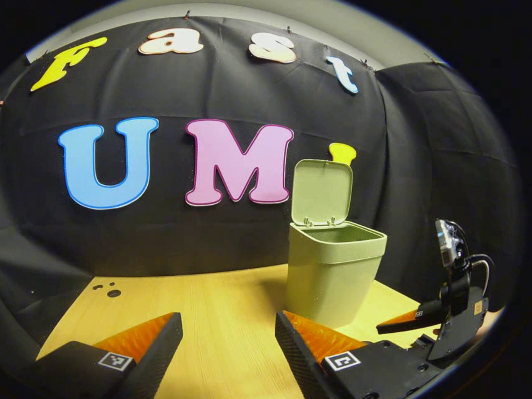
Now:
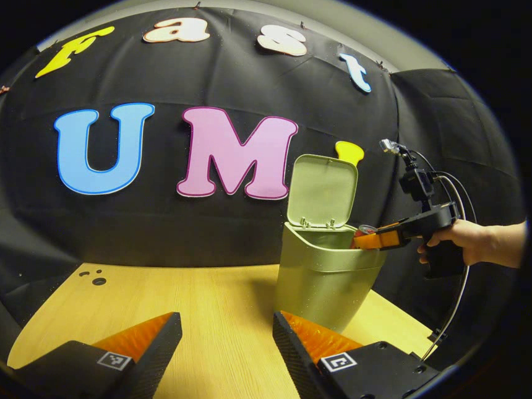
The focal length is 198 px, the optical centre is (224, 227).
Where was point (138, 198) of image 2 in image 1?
[148, 210]
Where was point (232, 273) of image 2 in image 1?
[242, 276]
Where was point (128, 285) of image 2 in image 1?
[143, 295]
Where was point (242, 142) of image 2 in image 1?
[244, 151]
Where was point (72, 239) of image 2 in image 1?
[83, 254]
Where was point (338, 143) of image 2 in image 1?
[331, 145]
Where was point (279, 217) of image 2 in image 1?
[283, 219]
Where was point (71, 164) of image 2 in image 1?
[79, 180]
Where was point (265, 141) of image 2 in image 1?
[265, 148]
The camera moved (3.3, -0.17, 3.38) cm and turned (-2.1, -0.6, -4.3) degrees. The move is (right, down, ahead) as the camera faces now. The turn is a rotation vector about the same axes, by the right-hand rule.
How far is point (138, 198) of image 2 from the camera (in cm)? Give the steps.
Same point in image 1: (148, 210)
Lens distortion: too large to triangulate
Estimated depth: about 53.8 cm
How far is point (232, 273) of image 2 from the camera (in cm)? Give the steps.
Same point in image 1: (242, 276)
Lens distortion: too large to triangulate
Estimated depth: about 70.5 cm
